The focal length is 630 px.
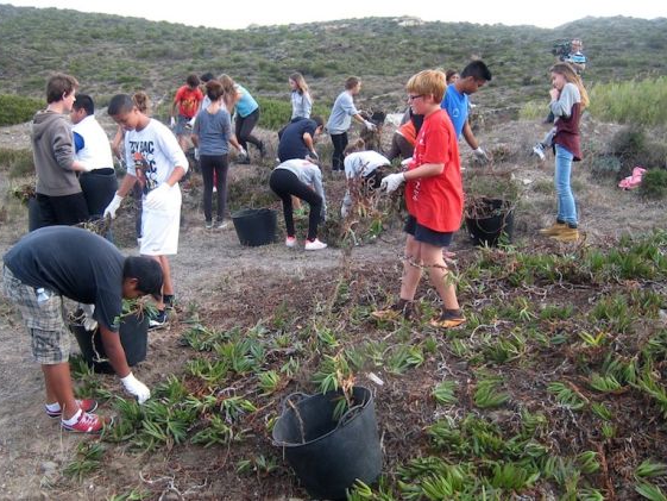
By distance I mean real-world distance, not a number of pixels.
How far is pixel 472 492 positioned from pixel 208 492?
1.27 m

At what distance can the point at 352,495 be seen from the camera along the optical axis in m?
2.89

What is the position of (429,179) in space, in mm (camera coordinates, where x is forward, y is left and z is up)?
(3990, -599, 446)

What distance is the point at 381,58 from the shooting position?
2764 cm

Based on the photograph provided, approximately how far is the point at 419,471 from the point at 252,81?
2175cm

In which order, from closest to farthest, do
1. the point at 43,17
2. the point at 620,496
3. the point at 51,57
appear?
the point at 620,496
the point at 51,57
the point at 43,17

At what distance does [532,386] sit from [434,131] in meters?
1.58

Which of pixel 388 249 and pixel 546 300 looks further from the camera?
pixel 388 249

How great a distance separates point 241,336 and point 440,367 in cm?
143

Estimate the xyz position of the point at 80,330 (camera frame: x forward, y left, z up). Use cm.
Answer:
(389, 160, -50)

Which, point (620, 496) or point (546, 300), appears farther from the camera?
point (546, 300)

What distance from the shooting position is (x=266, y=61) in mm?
27204

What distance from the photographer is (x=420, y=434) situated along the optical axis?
130 inches

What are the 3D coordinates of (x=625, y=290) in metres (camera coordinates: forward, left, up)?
(4.56, -2.05, -0.28)

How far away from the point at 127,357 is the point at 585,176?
22.6ft

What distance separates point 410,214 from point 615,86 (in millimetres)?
10697

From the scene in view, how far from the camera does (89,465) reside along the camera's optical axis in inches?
129

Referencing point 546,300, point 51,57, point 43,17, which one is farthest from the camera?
point 43,17

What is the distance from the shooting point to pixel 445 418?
3.36m

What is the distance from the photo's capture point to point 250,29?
43.5 metres

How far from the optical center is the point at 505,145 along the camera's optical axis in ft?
34.0

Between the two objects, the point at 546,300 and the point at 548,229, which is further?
the point at 548,229

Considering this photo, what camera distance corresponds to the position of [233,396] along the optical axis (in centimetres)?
366
